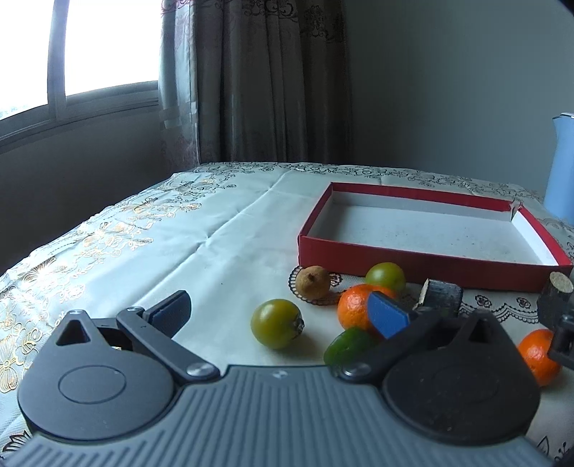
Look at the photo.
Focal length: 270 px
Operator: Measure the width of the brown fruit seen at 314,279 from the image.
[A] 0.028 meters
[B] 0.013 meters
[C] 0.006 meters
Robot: A
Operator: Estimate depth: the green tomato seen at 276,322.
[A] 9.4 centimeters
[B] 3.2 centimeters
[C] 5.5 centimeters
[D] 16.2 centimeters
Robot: D
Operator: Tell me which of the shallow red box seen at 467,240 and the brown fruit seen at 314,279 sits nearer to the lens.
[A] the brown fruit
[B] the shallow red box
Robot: A
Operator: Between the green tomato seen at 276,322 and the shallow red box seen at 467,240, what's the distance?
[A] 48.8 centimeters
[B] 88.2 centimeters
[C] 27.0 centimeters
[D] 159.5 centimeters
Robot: C
